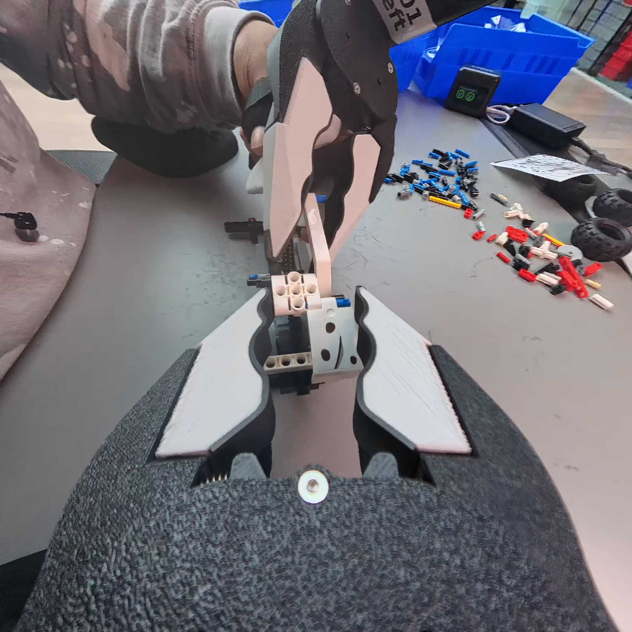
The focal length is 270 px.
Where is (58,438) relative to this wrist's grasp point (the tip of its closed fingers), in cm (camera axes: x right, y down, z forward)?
(-15.8, 8.9, 1.0)

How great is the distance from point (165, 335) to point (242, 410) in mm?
167

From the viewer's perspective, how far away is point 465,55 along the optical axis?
478 mm

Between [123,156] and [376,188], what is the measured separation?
13.01 inches

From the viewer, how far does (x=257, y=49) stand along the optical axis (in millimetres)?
191

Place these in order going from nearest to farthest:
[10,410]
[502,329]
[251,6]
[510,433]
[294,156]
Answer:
[510,433], [294,156], [10,410], [502,329], [251,6]

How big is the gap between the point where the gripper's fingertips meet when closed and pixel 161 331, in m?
0.136

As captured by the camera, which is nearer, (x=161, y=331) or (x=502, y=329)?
(x=161, y=331)

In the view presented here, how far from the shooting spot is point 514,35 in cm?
45.8

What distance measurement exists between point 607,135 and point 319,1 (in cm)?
369.2

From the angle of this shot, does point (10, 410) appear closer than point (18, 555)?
No

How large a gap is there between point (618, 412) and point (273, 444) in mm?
265

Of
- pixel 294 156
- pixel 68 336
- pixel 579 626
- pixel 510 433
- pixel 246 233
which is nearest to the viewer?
pixel 579 626

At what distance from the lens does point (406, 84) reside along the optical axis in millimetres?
526

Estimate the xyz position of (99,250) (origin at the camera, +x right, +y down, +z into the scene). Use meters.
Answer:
(-0.201, -0.060, 0.245)

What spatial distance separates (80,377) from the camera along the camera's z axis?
183mm

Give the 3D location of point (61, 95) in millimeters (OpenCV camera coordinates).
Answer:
(-282, -243, 293)

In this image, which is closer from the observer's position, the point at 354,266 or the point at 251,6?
the point at 354,266

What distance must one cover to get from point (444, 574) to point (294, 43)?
0.198 metres

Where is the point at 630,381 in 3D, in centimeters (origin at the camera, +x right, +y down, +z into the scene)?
(26.3, 5.5, 22.1)

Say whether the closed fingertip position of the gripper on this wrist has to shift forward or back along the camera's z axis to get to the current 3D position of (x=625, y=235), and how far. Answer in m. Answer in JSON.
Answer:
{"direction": "forward", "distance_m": 0.139}

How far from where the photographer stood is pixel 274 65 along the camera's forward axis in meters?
0.130

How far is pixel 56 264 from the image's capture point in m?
0.210

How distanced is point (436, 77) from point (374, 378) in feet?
2.199

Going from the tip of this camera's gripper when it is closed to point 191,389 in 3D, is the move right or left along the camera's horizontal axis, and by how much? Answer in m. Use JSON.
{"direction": "left", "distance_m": 0.036}

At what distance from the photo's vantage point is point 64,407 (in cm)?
17.2

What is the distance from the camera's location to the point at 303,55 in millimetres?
133
